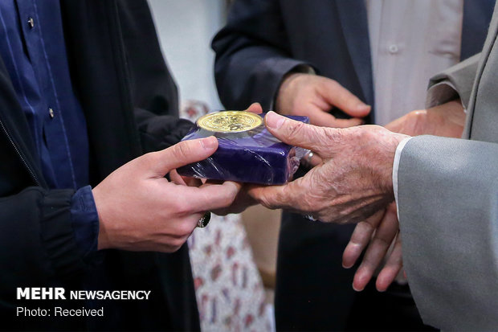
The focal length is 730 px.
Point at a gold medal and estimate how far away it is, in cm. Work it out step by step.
Pixel: (230, 121)
Opposite edges: (197, 122), (262, 120)
Apparent span = sqrt((262 - 197)^2 + (122 - 120)^2) = 65 px
Real span ≈ 7.0 cm
Distance from the camera = focal length * real span / apparent span = 730 * 7.0 / 65 = 78.6 cm
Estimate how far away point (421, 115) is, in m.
0.89
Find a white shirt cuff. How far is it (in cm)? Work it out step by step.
Pixel: (396, 167)
Opposite edges: (397, 218), (402, 140)
Apparent span = sqrt((402 - 397)^2 + (218 - 140)^2) = 78 px
Real span ≈ 7.7 cm
Distance from the camera = focal length * real span / apparent span = 730 * 7.7 / 78 = 72.1 cm
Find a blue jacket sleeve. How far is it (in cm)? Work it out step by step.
Pixel: (84, 220)
Opposite edges: (82, 187), (87, 255)
Apparent span = sqrt((87 - 82)^2 + (255 - 187)^2) = 68 px
Real span ≈ 6.8 cm
Distance from the camera = focal length * real span / apparent span = 730 * 6.8 / 68 = 73.0 cm
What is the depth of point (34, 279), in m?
0.73
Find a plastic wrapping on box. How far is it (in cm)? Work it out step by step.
Pixel: (247, 157)
Opposite edges: (177, 170), (305, 153)
Apparent span = sqrt((305 - 177)^2 + (170 - 153)^2) = 129 px
Real span ≈ 13.0 cm
Distance from the camera = focal length * real span / apparent span = 730 * 13.0 / 129 = 73.6 cm
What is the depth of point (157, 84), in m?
0.93
